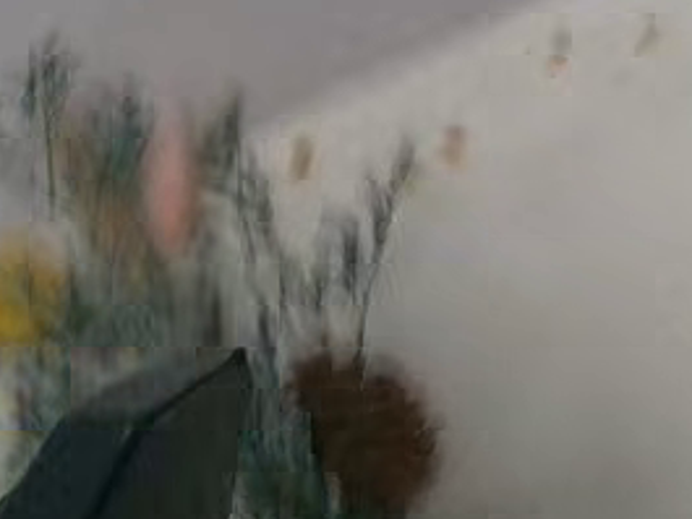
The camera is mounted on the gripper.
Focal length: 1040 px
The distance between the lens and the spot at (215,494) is 3.7in.
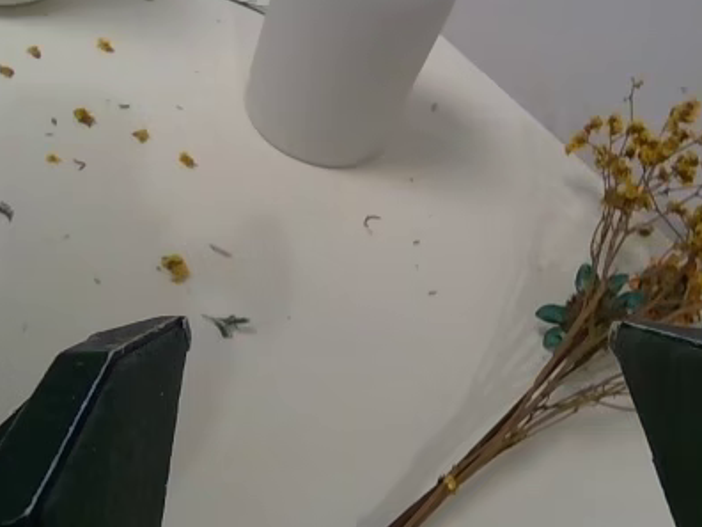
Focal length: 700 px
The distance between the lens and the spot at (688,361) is 3.4in.
